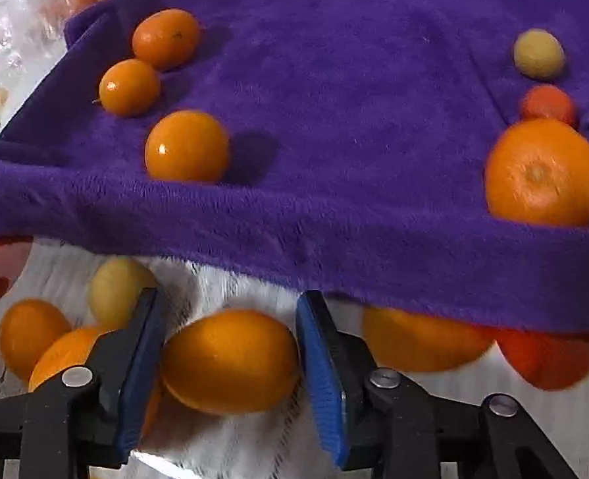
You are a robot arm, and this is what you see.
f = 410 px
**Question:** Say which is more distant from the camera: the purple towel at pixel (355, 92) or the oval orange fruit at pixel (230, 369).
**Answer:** the purple towel

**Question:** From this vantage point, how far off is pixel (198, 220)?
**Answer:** 13 cm

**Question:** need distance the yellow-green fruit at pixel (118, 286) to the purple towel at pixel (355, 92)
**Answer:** 13 cm

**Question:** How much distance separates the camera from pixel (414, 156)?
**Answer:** 15 cm

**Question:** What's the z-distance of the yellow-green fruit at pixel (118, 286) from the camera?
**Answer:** 13 cm

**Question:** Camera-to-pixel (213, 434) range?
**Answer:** 12 cm

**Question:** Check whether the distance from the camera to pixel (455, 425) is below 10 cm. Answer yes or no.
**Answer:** yes

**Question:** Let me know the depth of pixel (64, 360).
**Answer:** 10 cm

